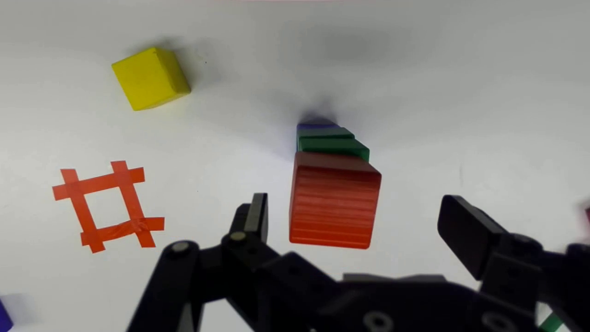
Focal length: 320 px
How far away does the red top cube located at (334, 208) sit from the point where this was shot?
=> Roughly 18.3 cm
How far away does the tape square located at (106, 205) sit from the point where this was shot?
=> Roughly 39.7 cm
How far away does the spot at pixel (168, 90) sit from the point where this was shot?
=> Roughly 31.8 cm
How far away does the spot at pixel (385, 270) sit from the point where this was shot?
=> Roughly 42.2 cm
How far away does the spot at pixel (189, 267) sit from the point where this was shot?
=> Roughly 9.9 cm
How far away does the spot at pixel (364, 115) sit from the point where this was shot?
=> Roughly 37.4 cm
